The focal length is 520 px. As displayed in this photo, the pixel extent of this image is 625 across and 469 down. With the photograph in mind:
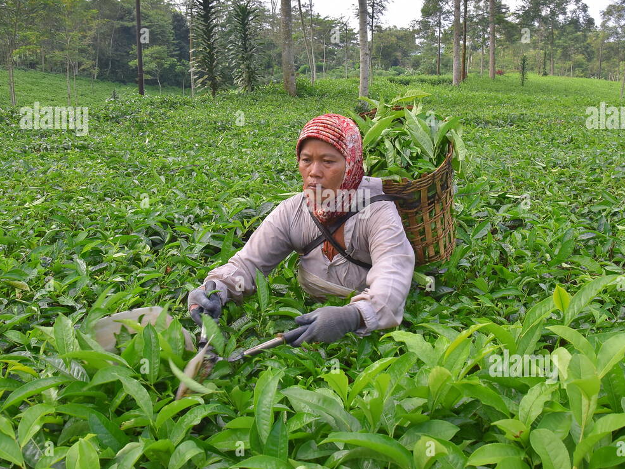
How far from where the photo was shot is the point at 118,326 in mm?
2002

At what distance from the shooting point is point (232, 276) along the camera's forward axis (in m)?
2.28

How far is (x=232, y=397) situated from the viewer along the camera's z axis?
161 cm

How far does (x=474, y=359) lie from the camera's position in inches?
56.0

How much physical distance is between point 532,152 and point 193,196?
373 cm

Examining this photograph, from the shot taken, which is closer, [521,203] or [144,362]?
[144,362]

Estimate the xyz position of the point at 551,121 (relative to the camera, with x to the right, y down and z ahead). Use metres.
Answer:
(3.91, -1.84, 8.37)

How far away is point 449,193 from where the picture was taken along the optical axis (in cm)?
262

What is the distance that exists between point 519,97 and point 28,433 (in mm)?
15723

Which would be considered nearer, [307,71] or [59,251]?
[59,251]

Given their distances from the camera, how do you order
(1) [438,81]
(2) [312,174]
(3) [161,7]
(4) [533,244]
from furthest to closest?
(3) [161,7] → (1) [438,81] → (4) [533,244] → (2) [312,174]

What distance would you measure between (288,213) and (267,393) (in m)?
1.14

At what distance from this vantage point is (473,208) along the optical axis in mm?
3560

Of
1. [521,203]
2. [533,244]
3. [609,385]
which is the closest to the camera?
[609,385]

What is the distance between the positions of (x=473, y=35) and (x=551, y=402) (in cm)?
3554

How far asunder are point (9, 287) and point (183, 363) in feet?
4.78

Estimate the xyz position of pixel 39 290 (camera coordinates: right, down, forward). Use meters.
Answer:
(-1.33, 0.27, 2.61)

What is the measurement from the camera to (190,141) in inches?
272

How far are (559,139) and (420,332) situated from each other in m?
5.59

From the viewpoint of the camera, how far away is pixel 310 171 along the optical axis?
223 centimetres

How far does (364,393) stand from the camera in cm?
149

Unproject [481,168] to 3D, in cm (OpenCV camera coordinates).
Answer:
(159, -62, 485)
